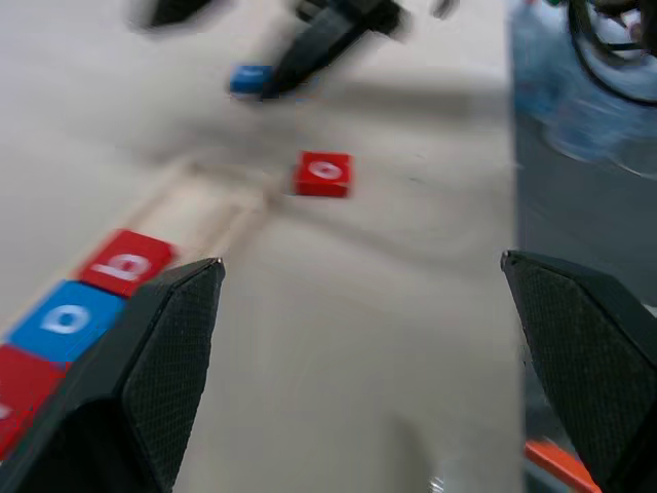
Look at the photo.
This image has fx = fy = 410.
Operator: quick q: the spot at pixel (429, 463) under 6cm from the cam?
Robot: no
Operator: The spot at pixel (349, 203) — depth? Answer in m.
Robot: The camera is 0.221m from the spot at pixel (349, 203).
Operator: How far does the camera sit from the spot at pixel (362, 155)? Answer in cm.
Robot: The camera is 25.3cm from the spot at pixel (362, 155).
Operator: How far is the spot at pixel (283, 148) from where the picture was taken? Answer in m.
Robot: It's about 0.252m away.
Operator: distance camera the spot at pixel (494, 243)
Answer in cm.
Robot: About 20.7cm from the camera.
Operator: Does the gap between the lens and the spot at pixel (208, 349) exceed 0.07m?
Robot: yes
